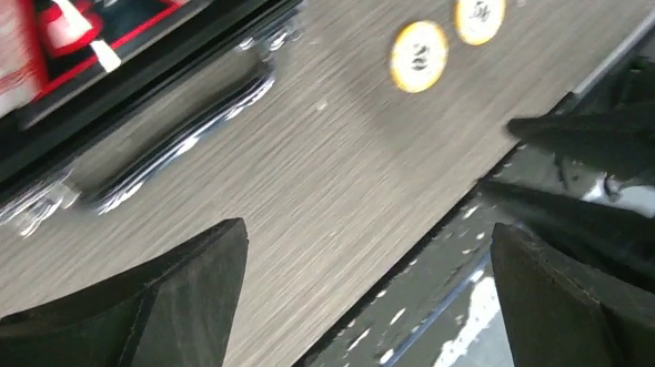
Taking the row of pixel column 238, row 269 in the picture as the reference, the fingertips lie above it.
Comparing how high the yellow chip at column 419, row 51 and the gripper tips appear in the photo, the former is higher.
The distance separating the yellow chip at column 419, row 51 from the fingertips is 15 centimeters.
